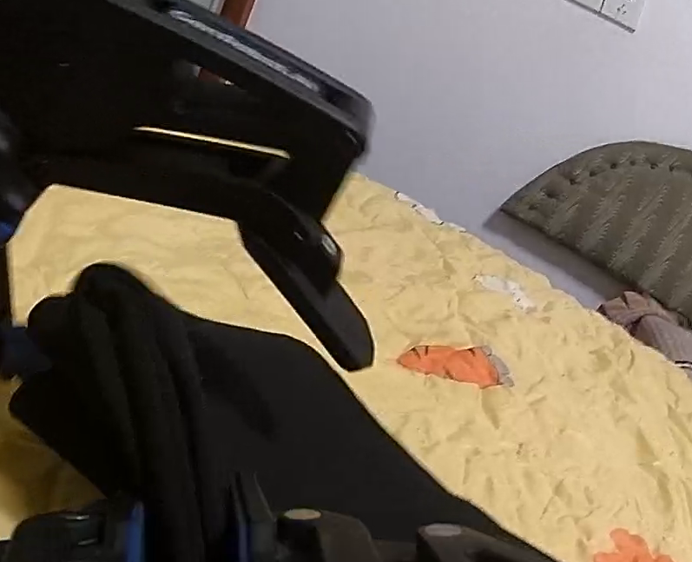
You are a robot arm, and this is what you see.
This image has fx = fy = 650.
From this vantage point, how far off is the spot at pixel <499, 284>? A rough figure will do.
2 ft
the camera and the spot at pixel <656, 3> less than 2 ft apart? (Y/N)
N
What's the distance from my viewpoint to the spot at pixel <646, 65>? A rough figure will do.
4 ft
